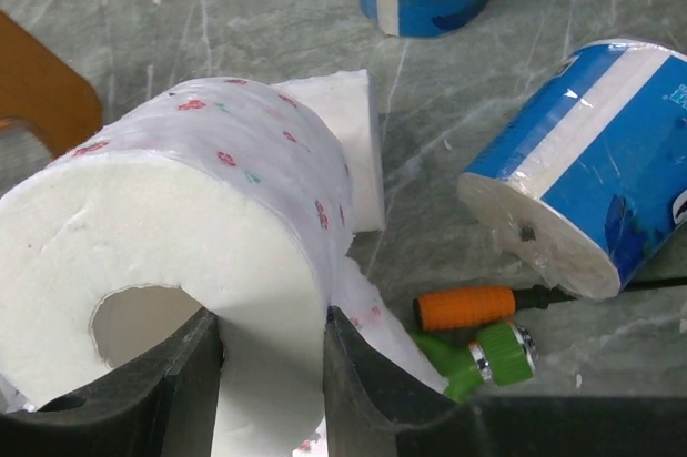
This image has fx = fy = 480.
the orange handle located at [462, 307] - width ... 1.0 inches.
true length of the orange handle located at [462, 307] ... 2.5 inches.
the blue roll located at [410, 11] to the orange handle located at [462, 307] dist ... 8.7 inches.
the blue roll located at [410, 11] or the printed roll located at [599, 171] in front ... The printed roll.
